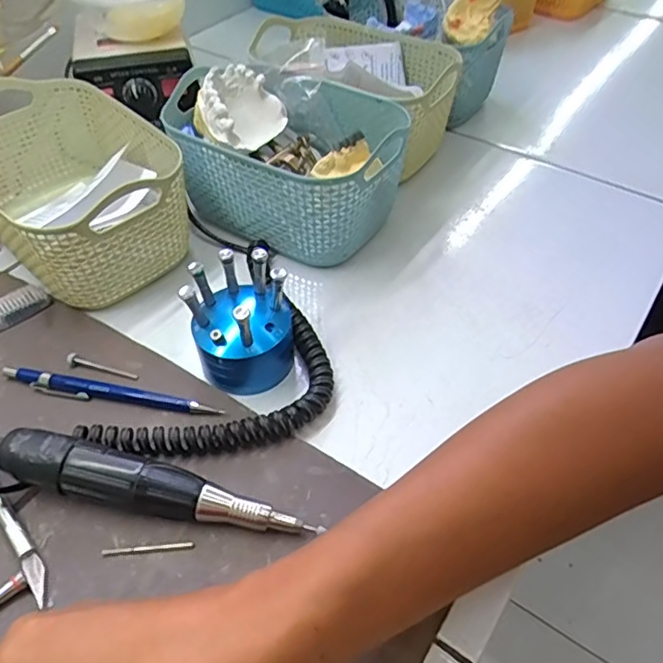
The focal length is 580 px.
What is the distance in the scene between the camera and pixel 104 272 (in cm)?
37.1

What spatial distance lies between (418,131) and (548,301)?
0.541 feet

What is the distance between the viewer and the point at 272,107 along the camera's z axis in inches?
17.52

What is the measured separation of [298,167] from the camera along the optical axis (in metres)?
0.434

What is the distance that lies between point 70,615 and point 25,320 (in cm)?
24.2

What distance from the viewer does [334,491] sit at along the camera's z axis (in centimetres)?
30.7

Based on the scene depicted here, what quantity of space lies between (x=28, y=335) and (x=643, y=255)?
1.453ft

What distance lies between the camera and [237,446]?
0.325 metres

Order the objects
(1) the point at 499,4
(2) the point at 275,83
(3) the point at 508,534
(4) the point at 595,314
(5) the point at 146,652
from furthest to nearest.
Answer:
(1) the point at 499,4 → (2) the point at 275,83 → (4) the point at 595,314 → (3) the point at 508,534 → (5) the point at 146,652

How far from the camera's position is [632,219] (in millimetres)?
459

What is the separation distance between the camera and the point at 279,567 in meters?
0.207

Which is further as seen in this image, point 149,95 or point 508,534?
point 149,95

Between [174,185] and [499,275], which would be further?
[499,275]

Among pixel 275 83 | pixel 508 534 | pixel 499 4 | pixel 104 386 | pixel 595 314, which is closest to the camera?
pixel 508 534

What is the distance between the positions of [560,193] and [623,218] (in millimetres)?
53

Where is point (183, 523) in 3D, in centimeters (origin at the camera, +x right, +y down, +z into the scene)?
(-7.5, 9.7, 29.4)

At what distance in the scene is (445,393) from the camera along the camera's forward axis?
0.351 m

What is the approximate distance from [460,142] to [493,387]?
0.284m

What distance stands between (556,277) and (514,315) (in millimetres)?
53

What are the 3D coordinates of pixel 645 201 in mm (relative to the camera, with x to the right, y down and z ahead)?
(258, -107, 477)

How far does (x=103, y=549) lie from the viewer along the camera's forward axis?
11.28 inches

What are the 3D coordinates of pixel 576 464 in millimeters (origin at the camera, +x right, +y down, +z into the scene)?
(101, 54, 238)

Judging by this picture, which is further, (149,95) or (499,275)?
(149,95)
